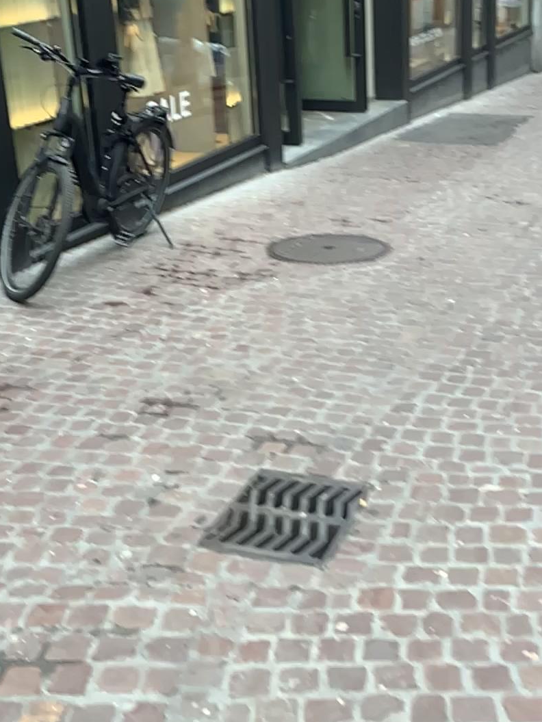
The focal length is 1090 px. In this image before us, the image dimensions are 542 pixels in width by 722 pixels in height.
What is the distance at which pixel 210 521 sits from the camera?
129 inches

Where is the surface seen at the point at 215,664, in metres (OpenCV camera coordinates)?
(-0.13, 0.71, 2.60)

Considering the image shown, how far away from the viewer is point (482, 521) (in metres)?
3.16

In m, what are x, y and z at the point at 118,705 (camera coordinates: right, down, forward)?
(-0.34, 0.76, 2.48)

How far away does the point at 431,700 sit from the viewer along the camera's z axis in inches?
95.5

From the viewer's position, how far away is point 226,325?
15.9 ft

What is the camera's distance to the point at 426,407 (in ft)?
13.0

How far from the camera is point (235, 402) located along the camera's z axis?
13.4ft

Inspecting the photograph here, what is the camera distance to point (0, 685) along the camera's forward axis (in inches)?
101

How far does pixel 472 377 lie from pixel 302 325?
911mm

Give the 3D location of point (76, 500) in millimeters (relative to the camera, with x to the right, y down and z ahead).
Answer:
(-594, 425, 3403)

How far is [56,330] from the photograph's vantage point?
488 cm

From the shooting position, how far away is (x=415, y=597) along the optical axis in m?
2.81
